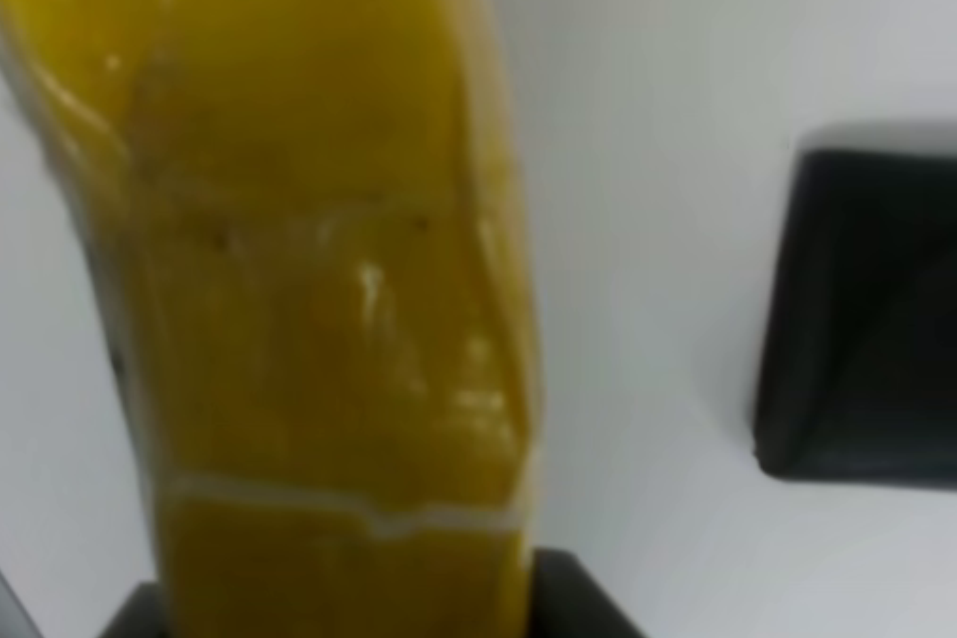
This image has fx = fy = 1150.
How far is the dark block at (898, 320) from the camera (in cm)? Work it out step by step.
True span ≈ 7.3 cm
Endpoints: (889, 484), (908, 152)
Apparent span = √((908 − 889)² + (484 − 152)²) = 333 px
Distance = focal length × true span ÷ apparent span = 1150 × 7.3 ÷ 333 = 25.2 cm
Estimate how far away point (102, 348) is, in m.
0.28
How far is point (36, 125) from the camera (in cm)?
27.5
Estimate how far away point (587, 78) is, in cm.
26.1
